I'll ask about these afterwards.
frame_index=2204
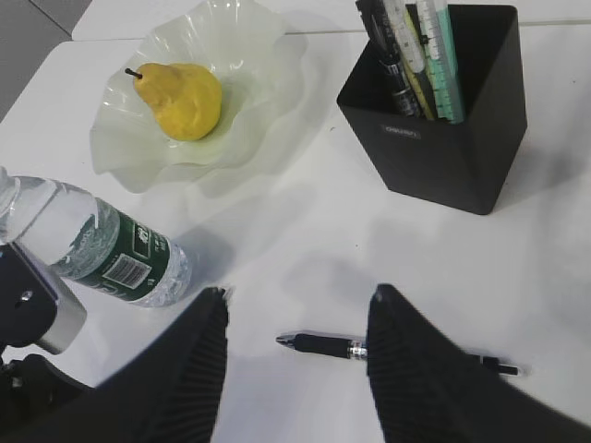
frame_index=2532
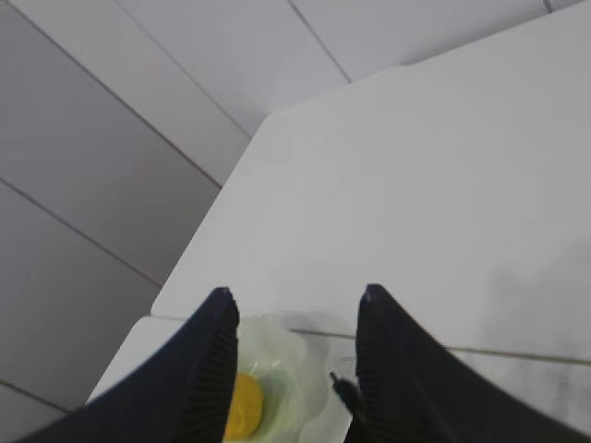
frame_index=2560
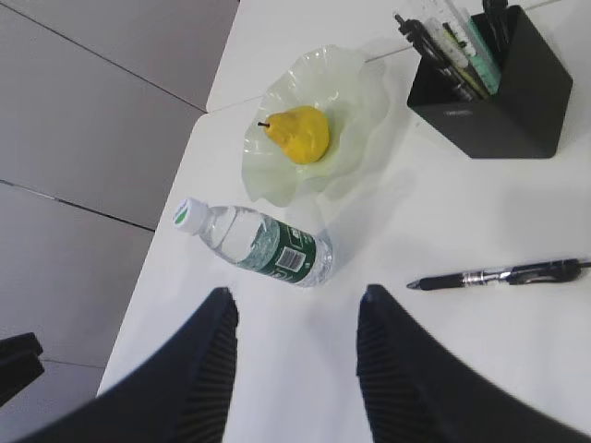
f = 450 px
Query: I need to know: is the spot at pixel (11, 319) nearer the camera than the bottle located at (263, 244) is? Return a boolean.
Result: False
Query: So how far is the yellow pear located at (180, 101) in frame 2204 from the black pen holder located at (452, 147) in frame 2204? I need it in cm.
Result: It's about 26.7 centimeters.
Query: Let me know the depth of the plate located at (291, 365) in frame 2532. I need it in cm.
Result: Maybe 55.1 centimeters.
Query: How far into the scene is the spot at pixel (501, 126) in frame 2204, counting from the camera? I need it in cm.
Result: That's 25.5 centimeters.
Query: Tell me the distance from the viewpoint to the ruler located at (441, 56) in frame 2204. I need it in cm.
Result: The camera is 25.4 centimeters from the ruler located at (441, 56) in frame 2204.
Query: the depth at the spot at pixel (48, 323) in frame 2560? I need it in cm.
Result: Somewhere near 120.1 centimeters.
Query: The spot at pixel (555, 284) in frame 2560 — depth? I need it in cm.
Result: 32.8 centimeters, roughly.
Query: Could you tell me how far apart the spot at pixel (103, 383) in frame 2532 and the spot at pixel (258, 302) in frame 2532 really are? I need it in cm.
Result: The distance is about 36.4 centimeters.
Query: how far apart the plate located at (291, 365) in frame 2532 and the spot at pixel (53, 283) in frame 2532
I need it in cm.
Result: It's about 94.4 centimeters.
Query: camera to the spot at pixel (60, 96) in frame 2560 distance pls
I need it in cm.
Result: Around 121.2 centimeters.
